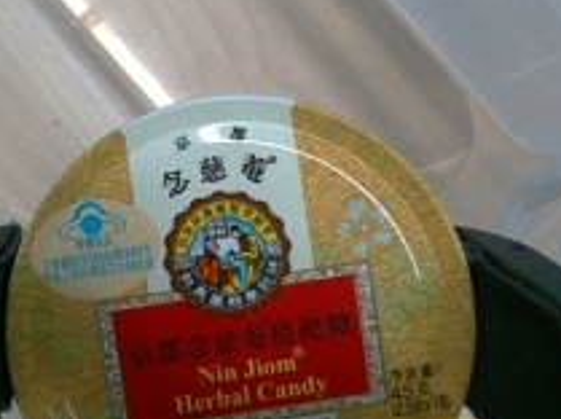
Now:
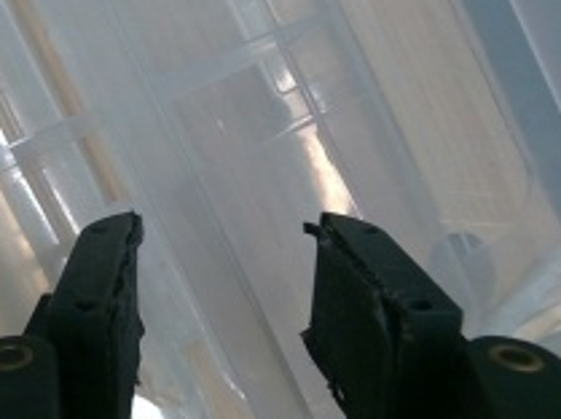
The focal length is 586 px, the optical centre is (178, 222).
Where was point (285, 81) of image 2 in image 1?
out of view
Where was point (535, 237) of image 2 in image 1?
out of view
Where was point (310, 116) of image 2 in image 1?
out of view
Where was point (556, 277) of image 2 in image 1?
out of view
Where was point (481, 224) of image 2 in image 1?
out of view
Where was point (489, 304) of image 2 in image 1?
out of view
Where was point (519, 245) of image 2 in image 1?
out of view
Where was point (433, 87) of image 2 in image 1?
out of view
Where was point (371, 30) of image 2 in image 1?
out of view
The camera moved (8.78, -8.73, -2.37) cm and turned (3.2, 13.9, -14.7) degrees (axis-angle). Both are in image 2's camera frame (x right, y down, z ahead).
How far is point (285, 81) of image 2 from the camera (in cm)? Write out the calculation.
In image 1: out of view, so can't triangulate
Depth ≈ 32.2 cm
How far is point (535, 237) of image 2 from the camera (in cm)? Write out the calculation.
In image 1: out of view, so can't triangulate
Depth ≈ 35.9 cm
